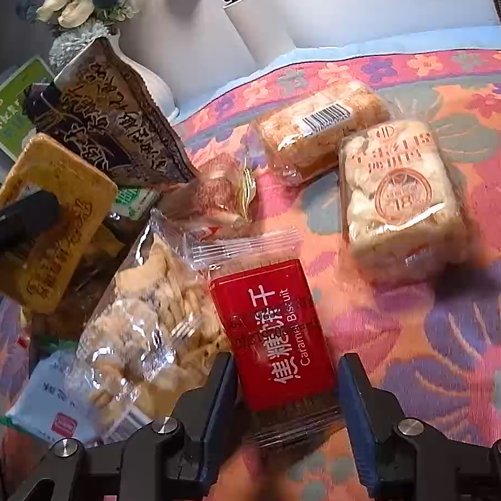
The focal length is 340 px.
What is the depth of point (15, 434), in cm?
21.2
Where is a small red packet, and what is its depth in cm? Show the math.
Position in the image: (266, 309)
Endpoints: (253, 268), (294, 402)
Size in the image = √((294 − 253)² + (402 − 268)²) = 140 px
True size ≈ 5.2 cm
Depth = focal length × true size / size in the image = 340 × 5.2 / 140 = 12.6 cm
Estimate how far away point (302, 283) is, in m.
0.126
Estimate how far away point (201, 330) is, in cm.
12.7
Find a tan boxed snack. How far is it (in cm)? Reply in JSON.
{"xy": [302, 135], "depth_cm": 18.0}
